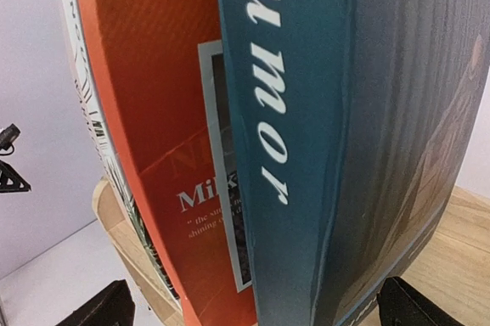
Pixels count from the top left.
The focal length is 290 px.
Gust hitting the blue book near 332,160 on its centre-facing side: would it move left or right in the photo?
right
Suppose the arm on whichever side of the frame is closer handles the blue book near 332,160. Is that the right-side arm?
yes
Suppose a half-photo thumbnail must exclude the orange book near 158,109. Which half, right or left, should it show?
right
